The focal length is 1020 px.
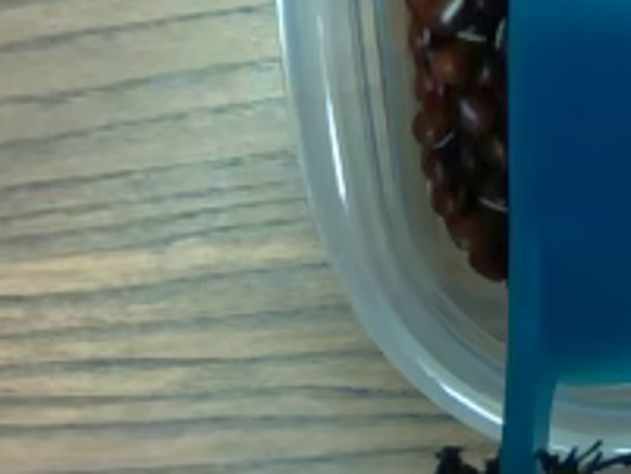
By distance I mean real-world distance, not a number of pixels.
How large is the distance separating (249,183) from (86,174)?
30mm

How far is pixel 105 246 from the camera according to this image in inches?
8.11

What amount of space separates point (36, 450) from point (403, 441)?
7.1 cm

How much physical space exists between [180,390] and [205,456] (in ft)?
0.047

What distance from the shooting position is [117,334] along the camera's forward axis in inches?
8.25

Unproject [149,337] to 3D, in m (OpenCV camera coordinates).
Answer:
(-0.030, 0.019, 0.209)

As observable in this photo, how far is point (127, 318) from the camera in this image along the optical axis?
20.9 centimetres

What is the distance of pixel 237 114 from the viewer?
7.77 inches

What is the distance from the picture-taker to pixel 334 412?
207 mm

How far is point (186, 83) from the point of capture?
0.197 meters

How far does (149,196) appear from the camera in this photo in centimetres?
20.3

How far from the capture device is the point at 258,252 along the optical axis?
0.202 metres

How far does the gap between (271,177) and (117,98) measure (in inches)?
1.24

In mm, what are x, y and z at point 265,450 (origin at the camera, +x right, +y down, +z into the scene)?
(-9, 41, 211)

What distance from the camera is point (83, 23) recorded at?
0.198 meters

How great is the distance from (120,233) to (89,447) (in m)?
0.043

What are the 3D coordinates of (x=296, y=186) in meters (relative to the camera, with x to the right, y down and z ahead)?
(-0.003, -0.010, 0.198)
